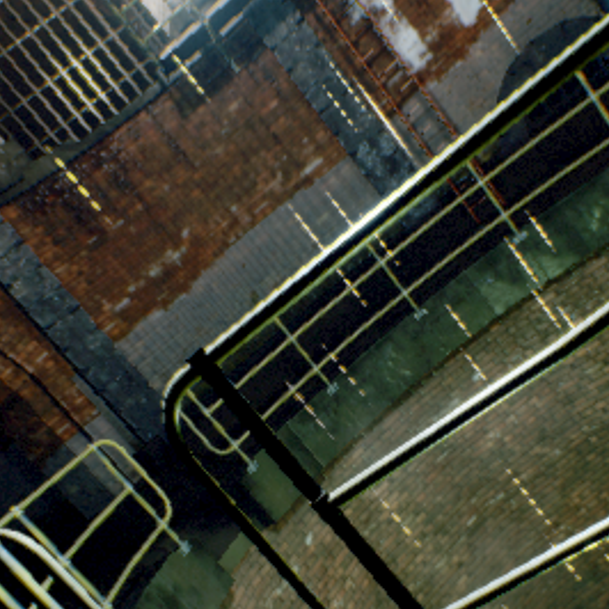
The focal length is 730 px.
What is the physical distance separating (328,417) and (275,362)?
3.28 metres

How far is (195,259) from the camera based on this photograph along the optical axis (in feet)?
39.7

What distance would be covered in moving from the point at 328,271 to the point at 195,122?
36.1 feet

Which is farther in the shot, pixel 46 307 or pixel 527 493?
pixel 46 307

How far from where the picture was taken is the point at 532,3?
36.6ft

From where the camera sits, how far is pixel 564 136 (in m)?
11.1

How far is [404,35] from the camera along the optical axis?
11.9 metres

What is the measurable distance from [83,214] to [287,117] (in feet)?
11.6

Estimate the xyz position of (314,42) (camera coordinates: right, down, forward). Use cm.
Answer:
(17, -382, 1199)

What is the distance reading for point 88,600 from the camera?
2507 millimetres

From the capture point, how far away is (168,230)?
12.1 meters

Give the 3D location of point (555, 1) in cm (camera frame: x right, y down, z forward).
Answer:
(350, -407, 1101)

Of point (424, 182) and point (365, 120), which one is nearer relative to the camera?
point (424, 182)

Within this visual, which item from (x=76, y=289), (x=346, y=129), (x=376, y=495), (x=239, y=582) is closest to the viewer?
(x=239, y=582)

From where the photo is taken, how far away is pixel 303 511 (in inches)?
328

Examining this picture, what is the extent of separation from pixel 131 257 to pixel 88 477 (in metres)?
3.49

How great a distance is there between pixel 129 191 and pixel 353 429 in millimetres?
5689

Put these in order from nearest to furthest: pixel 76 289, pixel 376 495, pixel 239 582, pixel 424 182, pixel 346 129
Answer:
pixel 424 182
pixel 239 582
pixel 376 495
pixel 76 289
pixel 346 129

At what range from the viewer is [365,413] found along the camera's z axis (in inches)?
345

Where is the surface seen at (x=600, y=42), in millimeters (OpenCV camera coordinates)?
(628, -533, 1653)

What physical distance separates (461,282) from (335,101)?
14.5 feet

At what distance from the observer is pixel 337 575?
819 cm

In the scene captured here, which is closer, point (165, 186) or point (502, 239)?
point (502, 239)
